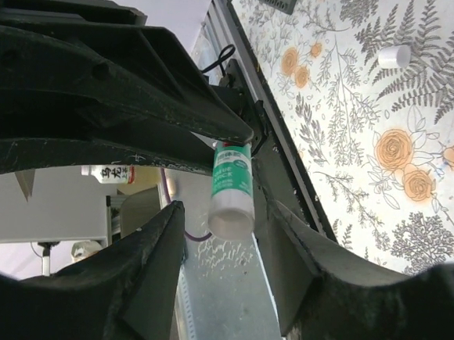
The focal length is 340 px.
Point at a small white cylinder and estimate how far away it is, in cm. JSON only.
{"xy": [393, 55], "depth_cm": 30.1}
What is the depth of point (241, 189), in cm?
14.8
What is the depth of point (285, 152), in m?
0.473
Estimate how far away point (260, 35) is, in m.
0.551
